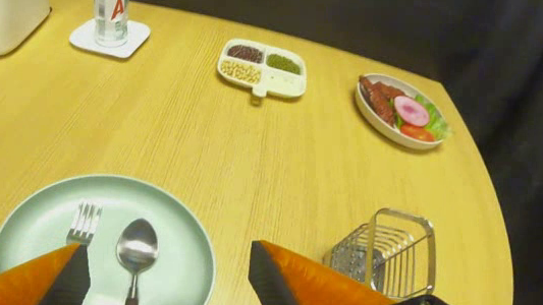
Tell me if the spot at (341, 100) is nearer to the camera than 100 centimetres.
yep
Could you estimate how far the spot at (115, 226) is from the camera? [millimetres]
around 289 millimetres
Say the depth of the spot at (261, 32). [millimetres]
around 711 millimetres
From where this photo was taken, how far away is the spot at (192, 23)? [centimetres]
around 66.0 centimetres
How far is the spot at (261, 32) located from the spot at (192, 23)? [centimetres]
around 15.8 centimetres
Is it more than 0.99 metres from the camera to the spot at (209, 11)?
nope
